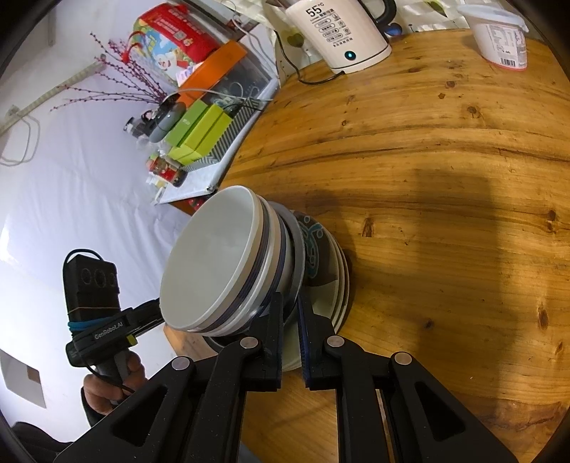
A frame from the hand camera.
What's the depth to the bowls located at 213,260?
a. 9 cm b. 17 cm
b.
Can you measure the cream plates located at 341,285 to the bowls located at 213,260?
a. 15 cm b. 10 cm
b.
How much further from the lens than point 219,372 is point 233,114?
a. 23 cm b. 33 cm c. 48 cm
c.
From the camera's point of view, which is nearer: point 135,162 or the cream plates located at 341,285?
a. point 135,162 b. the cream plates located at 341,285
b.
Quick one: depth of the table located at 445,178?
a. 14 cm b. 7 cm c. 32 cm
a.
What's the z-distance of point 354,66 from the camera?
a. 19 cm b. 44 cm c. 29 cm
c.
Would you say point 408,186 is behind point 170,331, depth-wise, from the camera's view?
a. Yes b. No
b.
